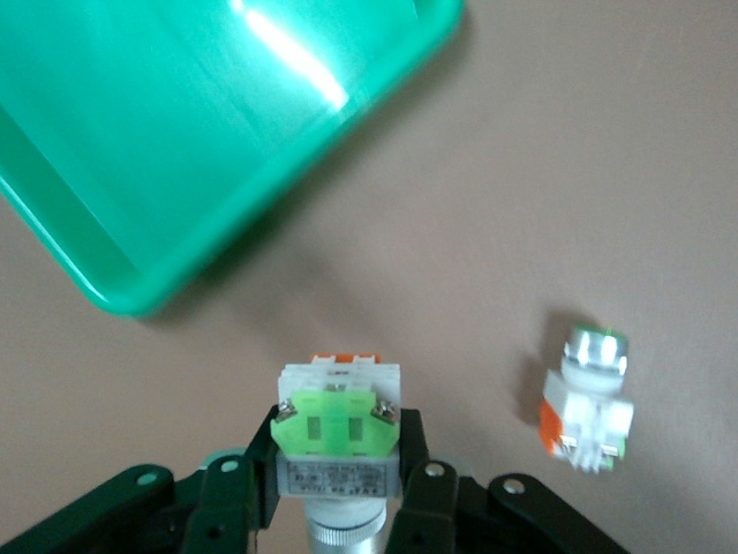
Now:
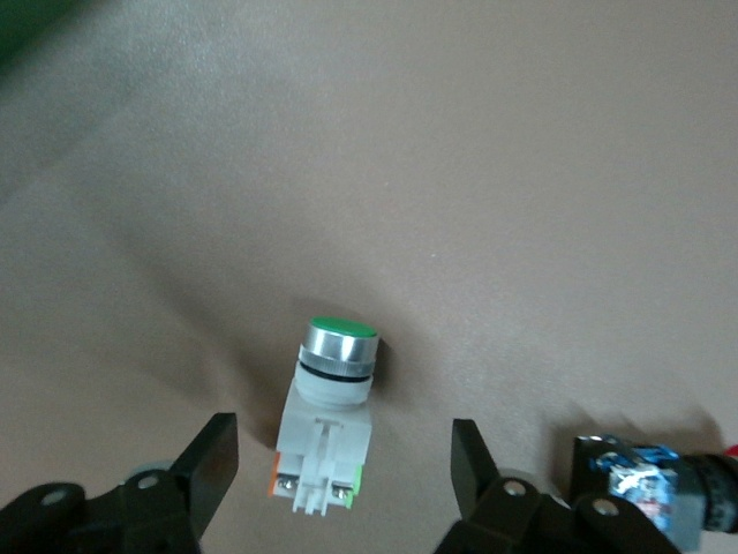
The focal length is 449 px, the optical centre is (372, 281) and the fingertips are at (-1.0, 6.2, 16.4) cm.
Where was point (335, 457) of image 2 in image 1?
[605, 429]
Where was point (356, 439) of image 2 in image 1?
[621, 416]
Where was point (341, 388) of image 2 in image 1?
[603, 376]
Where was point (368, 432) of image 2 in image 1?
[630, 412]
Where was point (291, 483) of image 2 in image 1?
[571, 444]
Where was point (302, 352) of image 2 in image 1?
[568, 348]
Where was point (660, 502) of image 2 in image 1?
out of view
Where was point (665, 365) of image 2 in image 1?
out of view
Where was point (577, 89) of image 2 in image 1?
out of view
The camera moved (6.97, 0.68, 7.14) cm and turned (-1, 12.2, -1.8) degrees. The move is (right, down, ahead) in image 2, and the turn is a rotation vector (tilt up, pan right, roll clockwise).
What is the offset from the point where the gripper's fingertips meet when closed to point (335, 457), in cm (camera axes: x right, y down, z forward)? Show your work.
Same point in image 1: (605, 429)
Lens distortion: small
With the camera's turn undone = (605, 429) rotated by (1, -12.2, 1.8) degrees = (489, 414)
Parallax in x = 489 − 335 = 154 px
Pixels from centre = 489 − 372 = 117 px
Depth = (focal length × move right − pixels from centre × move ahead) / parallax = (449 × 6.97 − 117 × 7.14) / 154 = (3129.53 − 835.38) / 154 = 2294.15 / 154 = 14.9 cm
Right of the camera = (x − centre x) × depth / focal length = (335 − 372) × 14.9 / 449 = -1.2 cm
Down from the camera = (y − centre y) × depth / focal length = (457 − 281) × 14.9 / 449 = 5.8 cm
Offset = (right, down, depth) − fingertips = (-1.2, 5.8, 14.9) − (-1.0, 6.2, 16.4) = (-0.2, -0.4, -1.5) cm
Between the fingers? yes
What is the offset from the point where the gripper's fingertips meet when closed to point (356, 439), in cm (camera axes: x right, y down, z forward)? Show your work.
Same point in image 1: (621, 416)
Lens distortion: small
With the camera's turn undone = (621, 416) rotated by (1, -12.2, 1.8) degrees = (503, 402)
Parallax in x = 503 − 356 = 147 px
Pixels from centre = 503 − 372 = 131 px
Depth = (focal length × move right − pixels from centre × move ahead) / parallax = (449 × 6.97 − 131 × 7.14) / 147 = (3129.53 − 935.34) / 147 = 2194.19 / 147 = 14.9 cm
Right of the camera = (x − centre x) × depth / focal length = (356 − 372) × 14.9 / 449 = -0.5 cm
Down from the camera = (y − centre y) × depth / focal length = (439 − 281) × 14.9 / 449 = 5.2 cm
Offset = (right, down, depth) − fingertips = (-0.5, 5.2, 14.9) − (-1.0, 6.2, 16.4) = (0.5, -1.0, -1.5) cm
Between the fingers? maybe
